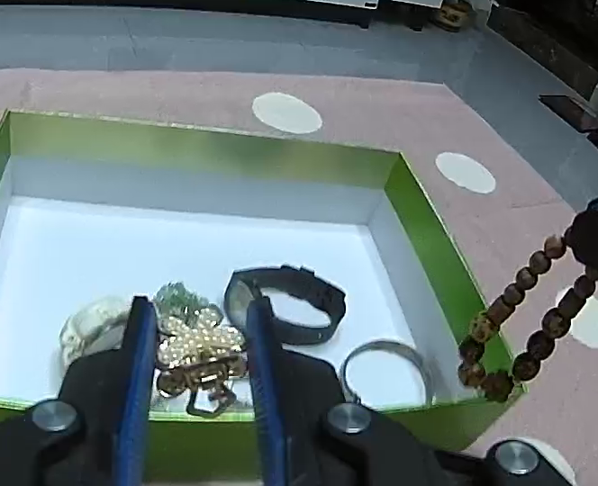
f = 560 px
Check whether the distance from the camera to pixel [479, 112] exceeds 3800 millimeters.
Nope
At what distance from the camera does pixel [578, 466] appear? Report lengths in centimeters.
32 centimeters
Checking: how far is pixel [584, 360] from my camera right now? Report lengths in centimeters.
40 centimeters
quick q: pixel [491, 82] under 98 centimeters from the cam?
Nope
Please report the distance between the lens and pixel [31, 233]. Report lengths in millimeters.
331 millimeters
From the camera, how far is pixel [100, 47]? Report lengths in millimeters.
1479 millimeters
